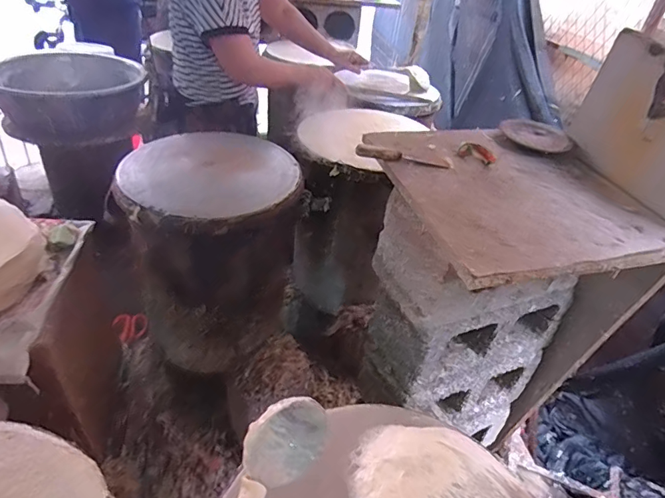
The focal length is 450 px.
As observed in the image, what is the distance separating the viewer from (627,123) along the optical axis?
2.751ft

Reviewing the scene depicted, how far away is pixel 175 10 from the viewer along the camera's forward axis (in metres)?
1.20

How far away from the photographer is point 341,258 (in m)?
1.26

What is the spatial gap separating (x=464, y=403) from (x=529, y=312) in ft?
0.88

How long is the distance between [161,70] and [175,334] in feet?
2.89

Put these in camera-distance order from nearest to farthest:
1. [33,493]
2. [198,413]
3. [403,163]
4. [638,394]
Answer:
[33,493]
[403,163]
[198,413]
[638,394]

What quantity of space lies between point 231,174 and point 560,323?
0.78 meters

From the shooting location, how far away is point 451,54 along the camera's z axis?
8.627 feet

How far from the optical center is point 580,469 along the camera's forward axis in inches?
56.59

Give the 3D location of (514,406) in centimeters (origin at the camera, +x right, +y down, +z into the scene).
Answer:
(46.1, 39.9, 115.3)

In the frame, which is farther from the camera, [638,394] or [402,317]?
[638,394]

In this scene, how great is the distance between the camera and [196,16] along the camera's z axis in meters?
1.16

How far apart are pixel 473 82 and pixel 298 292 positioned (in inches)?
63.08

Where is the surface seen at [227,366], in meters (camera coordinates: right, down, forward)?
(-0.261, 0.292, 1.125)

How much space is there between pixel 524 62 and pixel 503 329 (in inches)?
59.21

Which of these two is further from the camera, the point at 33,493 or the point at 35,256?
the point at 35,256

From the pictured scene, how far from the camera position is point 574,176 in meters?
0.88

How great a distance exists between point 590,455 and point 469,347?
33.67 inches

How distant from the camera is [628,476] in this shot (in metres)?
1.33

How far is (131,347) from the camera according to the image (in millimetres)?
1401

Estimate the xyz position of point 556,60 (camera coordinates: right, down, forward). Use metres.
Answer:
(0.964, -0.810, 1.953)

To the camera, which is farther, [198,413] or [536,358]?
[198,413]

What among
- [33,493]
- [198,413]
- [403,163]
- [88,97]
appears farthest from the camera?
[88,97]
